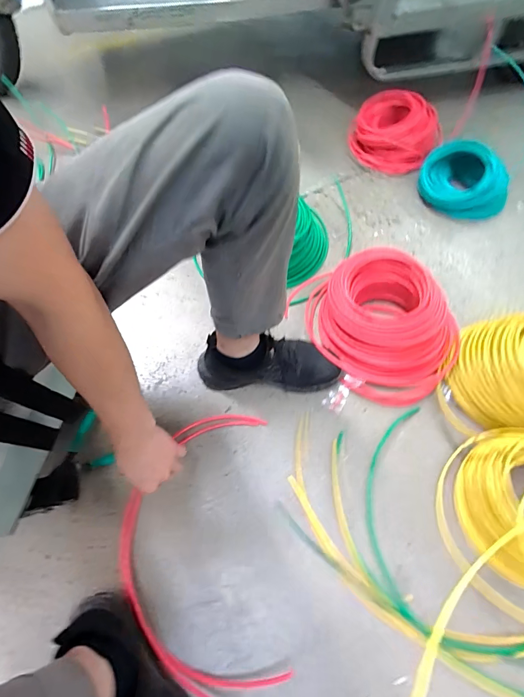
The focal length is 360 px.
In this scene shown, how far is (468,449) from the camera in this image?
0.65 m

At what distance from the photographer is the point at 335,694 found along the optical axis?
53.0 centimetres

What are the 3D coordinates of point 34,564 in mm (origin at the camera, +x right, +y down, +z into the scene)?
(-364, 343, 579)

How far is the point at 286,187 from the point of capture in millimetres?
335

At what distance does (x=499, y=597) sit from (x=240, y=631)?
1.282 feet

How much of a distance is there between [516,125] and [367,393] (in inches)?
38.20

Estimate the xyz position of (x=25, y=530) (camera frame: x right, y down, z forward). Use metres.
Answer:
(-0.388, 0.296, 0.592)

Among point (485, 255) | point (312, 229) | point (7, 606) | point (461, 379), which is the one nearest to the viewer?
point (7, 606)

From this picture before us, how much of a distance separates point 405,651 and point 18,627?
22.41 inches

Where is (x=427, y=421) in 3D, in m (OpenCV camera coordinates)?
(0.312, 0.135, 0.693)

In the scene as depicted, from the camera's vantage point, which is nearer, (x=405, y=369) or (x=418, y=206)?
(x=405, y=369)

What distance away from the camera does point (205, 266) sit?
0.44m

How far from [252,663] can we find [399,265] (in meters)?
0.71

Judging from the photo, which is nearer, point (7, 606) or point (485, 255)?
point (7, 606)

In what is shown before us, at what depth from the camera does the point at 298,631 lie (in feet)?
1.83

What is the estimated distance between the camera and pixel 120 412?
412 millimetres

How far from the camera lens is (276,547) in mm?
601

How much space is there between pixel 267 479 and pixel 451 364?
0.41m

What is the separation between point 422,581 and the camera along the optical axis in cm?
57.1

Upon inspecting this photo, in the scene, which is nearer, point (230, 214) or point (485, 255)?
point (230, 214)

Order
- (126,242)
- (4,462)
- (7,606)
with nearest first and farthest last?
(126,242) → (4,462) → (7,606)

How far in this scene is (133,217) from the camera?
12.27 inches

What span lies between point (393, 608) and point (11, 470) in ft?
1.94
